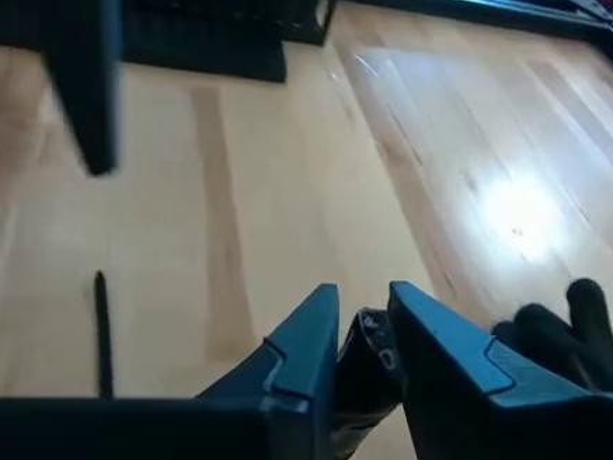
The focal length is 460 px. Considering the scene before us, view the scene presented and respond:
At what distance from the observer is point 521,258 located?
0.251 meters

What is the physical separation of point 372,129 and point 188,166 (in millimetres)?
122

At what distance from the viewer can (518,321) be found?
0.204 metres

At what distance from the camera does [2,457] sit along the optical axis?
35mm

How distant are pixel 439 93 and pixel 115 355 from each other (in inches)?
11.16

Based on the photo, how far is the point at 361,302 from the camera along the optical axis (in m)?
0.208

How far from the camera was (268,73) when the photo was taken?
29.0cm

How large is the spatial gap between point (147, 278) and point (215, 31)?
0.607ft

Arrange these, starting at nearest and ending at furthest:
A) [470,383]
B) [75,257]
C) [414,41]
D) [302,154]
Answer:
1. [470,383]
2. [75,257]
3. [302,154]
4. [414,41]

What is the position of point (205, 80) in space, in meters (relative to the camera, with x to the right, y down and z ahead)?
(-0.060, -0.090, 0.275)

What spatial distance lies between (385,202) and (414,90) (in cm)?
12.5

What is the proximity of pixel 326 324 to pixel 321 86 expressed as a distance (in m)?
0.251

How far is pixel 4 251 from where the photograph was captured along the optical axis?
18.0 centimetres

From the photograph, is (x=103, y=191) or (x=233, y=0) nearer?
(x=103, y=191)

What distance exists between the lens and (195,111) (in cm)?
25.6

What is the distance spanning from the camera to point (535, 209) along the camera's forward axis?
0.919 feet

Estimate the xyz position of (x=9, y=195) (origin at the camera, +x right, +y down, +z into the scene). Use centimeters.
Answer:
(-12.4, -1.4, 19.6)

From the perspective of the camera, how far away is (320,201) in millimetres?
240

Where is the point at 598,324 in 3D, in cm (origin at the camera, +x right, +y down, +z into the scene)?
(13.1, 4.3, 19.6)

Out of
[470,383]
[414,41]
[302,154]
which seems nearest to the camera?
[470,383]

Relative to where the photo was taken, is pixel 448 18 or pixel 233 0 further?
pixel 448 18

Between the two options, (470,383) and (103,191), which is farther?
(103,191)

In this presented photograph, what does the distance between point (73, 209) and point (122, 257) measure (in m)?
0.032
